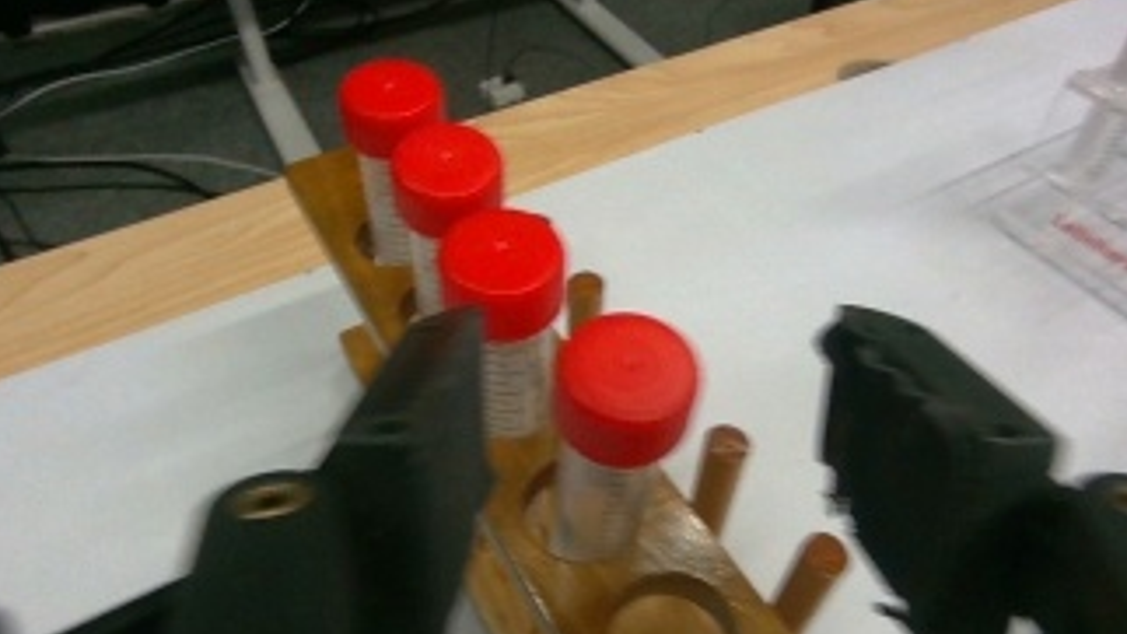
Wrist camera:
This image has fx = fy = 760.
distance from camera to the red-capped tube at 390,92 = 0.155 metres
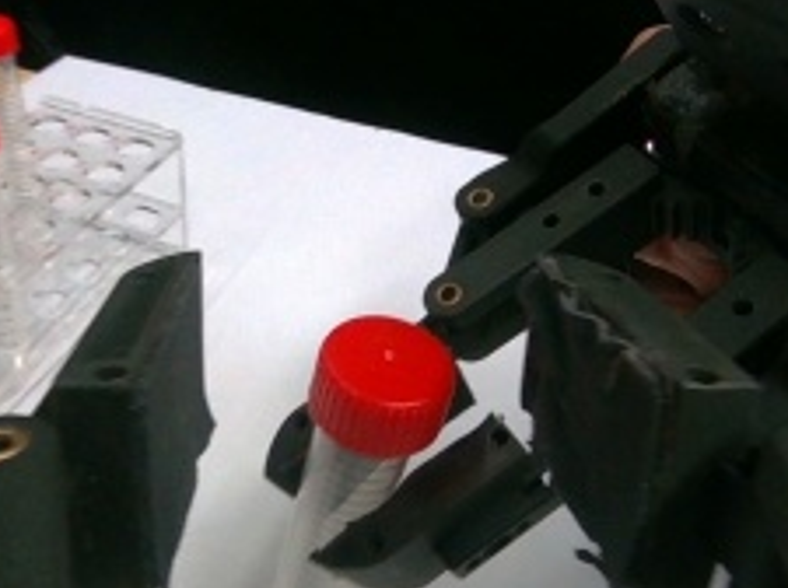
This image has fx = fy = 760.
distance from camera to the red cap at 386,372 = 0.115 metres
